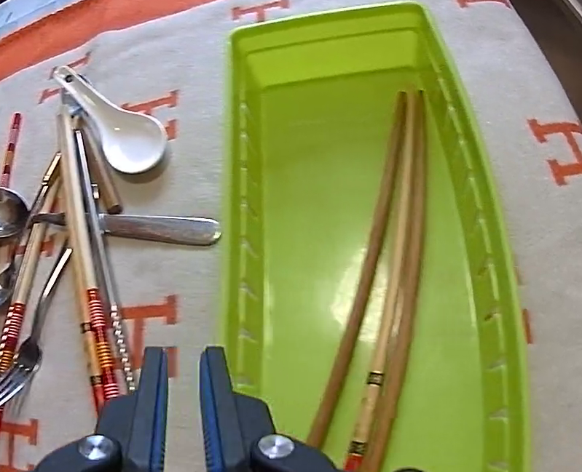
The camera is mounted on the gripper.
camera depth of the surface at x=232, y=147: 20.5 centimeters
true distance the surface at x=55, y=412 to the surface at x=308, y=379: 14.1 centimeters
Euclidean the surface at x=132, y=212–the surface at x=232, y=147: 9.0 centimeters
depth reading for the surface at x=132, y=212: 25.6 centimeters
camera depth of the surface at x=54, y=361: 22.2 centimeters
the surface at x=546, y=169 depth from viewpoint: 21.8 centimeters
